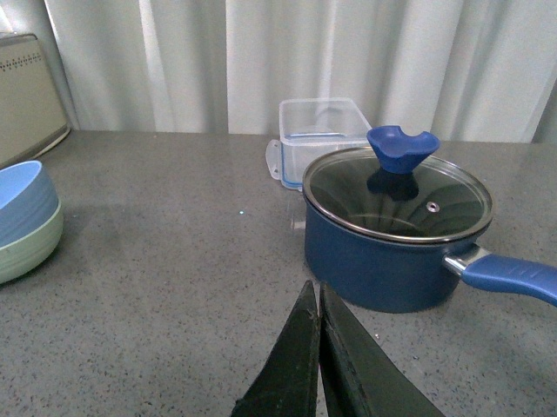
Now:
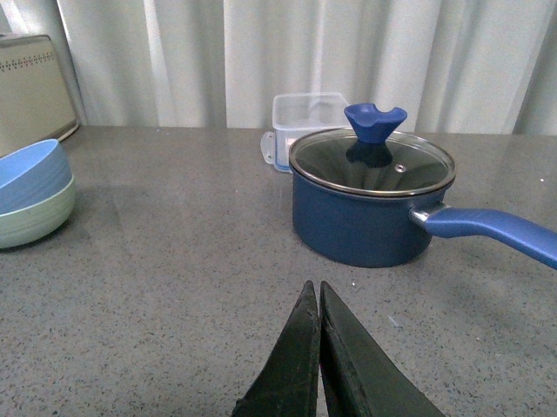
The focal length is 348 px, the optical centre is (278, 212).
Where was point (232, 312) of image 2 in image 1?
[241, 373]
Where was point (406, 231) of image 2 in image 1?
[436, 276]
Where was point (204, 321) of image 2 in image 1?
[209, 386]
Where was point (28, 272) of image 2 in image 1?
[8, 317]
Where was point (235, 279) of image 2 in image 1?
[243, 328]
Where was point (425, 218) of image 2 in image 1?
[461, 267]
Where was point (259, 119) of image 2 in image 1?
[263, 124]
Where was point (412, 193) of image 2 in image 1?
[446, 239]
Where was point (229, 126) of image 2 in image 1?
[230, 132]
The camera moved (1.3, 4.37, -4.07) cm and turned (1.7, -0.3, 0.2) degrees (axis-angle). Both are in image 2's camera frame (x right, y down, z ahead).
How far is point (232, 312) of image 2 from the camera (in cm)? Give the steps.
Match in image 1: (241, 373)
Lens distortion: small
With the camera's turn undone = (241, 373) rotated by (-1.7, 0.3, -0.2) degrees = (243, 386)
Parallax in y = 386 − 312 = 74 px
Pixels from centre = 386 − 212 = 174 px
Depth = (focal length × move down − pixels from centre × move ahead) / parallax = (348 × 4.37 − 174 × (-4.07)) / 74 = (1520.76 − (-708.18)) / 74 = 2228.94 / 74 = 30.1 cm
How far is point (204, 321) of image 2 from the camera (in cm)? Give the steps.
Match in image 1: (209, 386)
Lens distortion: small
With the camera's turn undone = (209, 386) rotated by (-1.7, 0.3, -0.2) degrees = (210, 399)
Parallax in y = 399 − 321 = 78 px
Pixels from centre = 399 − 212 = 187 px
Depth = (focal length × move down − pixels from centre × move ahead) / parallax = (348 × 4.37 − 187 × (-4.07)) / 78 = (1520.76 − (-761.09)) / 78 = 2281.85 / 78 = 29.3 cm
